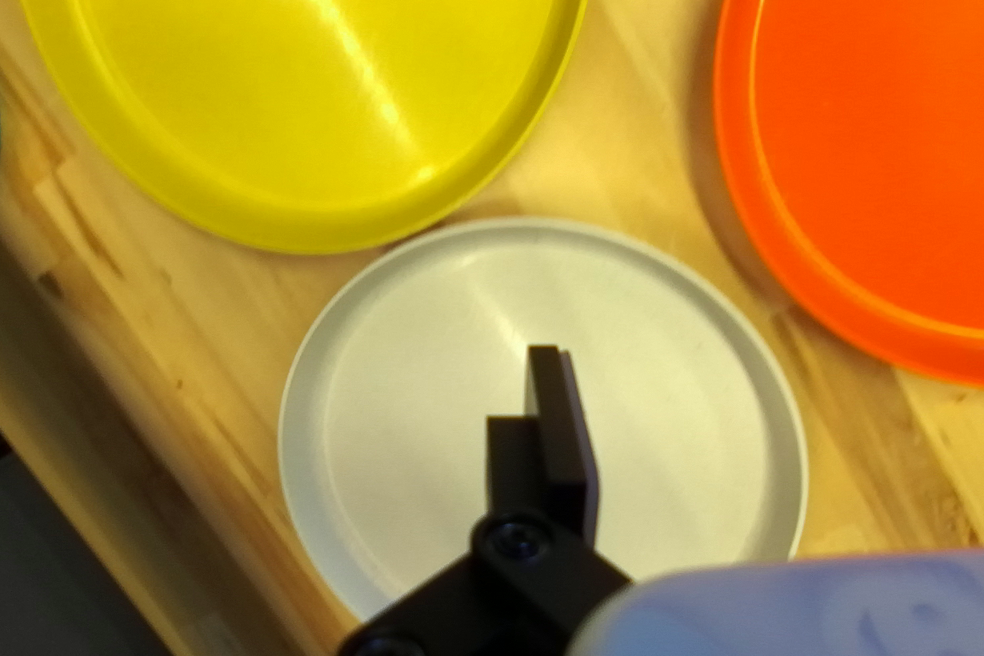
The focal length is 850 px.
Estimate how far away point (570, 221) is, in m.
0.363
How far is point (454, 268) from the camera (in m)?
0.395
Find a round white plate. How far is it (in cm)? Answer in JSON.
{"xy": [413, 395], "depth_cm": 42.4}
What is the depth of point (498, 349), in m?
0.405
